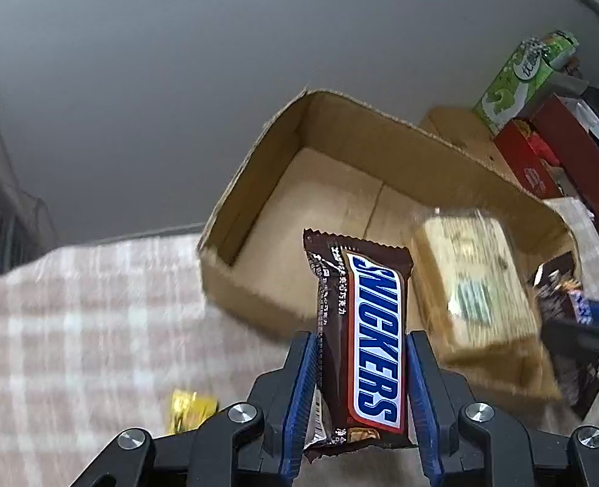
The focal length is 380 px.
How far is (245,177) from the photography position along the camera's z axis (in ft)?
0.730

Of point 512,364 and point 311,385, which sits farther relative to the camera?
point 512,364

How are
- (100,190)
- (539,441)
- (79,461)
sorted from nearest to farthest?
(539,441) < (79,461) < (100,190)

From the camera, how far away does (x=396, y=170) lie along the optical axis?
0.988ft

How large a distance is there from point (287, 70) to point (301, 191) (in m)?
0.433

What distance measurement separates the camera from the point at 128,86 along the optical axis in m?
0.551

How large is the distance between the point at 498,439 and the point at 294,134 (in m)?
0.268

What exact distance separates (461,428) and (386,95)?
0.780 metres

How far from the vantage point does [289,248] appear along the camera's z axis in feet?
0.867

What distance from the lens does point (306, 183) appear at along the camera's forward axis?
29.6 cm

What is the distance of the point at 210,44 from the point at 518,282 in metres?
0.552

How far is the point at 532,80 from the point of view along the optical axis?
0.664 metres

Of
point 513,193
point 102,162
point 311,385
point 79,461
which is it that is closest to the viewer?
point 311,385

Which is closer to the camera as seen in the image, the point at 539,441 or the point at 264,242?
the point at 539,441

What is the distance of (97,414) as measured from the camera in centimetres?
18.8

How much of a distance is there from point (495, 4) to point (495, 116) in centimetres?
30.7

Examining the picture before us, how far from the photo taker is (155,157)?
0.722 meters

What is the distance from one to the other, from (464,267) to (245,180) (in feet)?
0.523

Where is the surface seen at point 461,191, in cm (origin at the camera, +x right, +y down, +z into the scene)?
(13.5, -4.5, 29.2)

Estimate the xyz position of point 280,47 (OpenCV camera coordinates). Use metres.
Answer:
(-0.044, -0.333, 0.579)

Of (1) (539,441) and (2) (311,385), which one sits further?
(2) (311,385)

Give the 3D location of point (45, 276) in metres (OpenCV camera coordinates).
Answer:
(-0.181, 0.022, 0.220)

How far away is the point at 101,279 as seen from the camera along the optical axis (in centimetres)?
23.0
